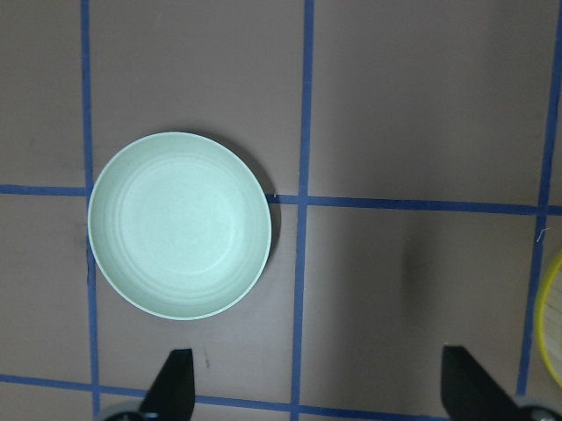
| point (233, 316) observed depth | 46.0 cm |
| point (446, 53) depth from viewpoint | 40.6 cm |
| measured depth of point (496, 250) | 42.2 cm |
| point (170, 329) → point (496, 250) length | 36.8 cm |
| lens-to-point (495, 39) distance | 40.0 cm |
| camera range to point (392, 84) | 41.5 cm |
